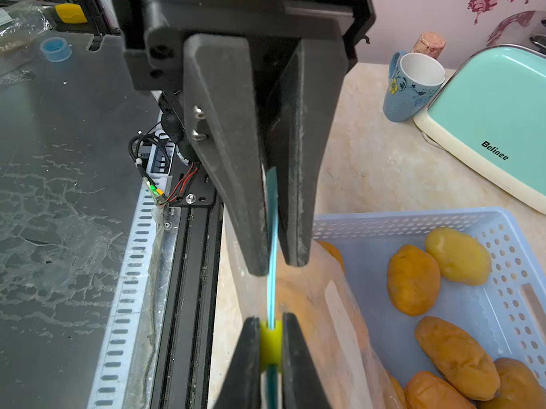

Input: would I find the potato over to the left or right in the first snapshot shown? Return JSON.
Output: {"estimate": "right"}
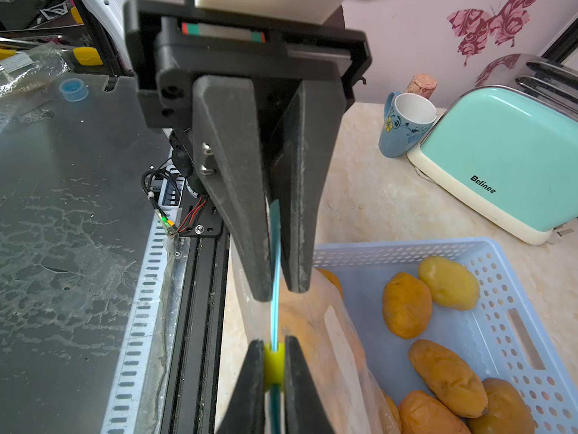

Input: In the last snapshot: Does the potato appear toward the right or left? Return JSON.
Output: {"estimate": "right"}
